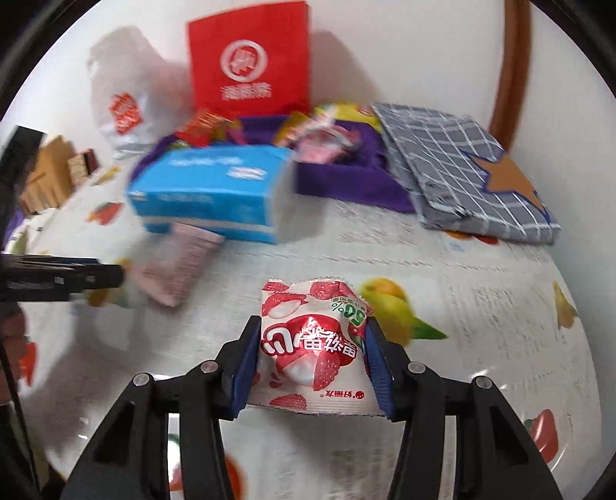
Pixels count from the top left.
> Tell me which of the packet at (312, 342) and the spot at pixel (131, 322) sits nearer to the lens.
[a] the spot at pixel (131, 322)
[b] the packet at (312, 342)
b
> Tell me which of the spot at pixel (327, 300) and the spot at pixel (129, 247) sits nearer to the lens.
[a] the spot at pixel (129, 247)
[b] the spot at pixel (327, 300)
b
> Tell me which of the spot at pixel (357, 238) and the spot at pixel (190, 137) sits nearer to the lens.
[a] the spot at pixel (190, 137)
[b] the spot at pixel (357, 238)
b
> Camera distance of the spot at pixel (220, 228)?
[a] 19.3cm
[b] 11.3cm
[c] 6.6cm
a
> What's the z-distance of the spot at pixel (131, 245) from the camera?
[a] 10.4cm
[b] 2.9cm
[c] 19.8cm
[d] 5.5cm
c
